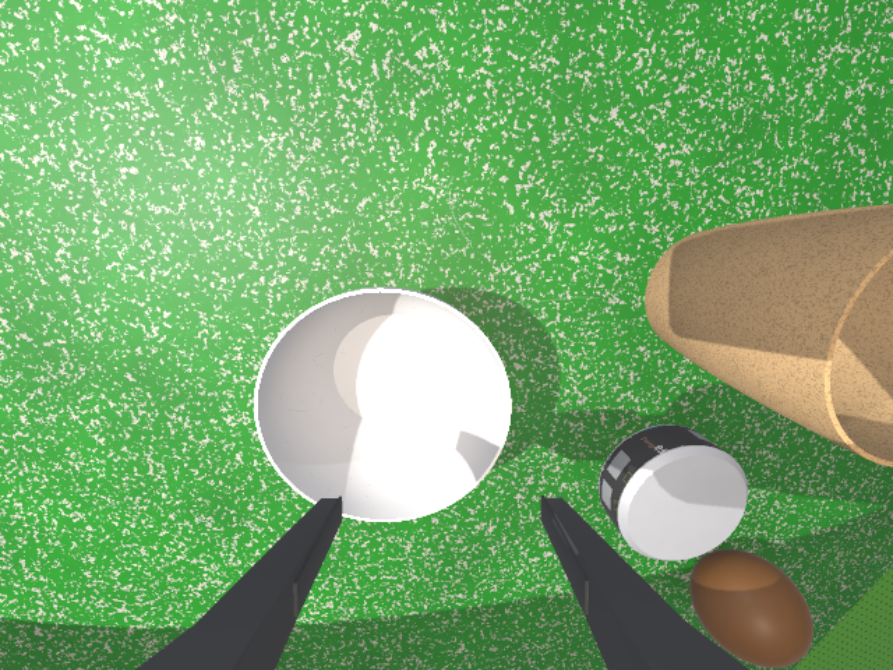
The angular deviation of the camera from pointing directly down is 15 degrees.
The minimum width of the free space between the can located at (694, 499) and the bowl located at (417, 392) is 0.101 m.
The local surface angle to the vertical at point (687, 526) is 90 degrees.
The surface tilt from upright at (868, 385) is 3 degrees.
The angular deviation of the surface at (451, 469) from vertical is 14 degrees.
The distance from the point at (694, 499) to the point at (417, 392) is 0.183 m.
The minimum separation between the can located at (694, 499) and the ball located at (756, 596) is 0.024 m.
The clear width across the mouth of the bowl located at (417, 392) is 0.114 m.
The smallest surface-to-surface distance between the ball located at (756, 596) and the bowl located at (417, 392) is 0.200 m.
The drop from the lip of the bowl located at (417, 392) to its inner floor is 0.057 m.
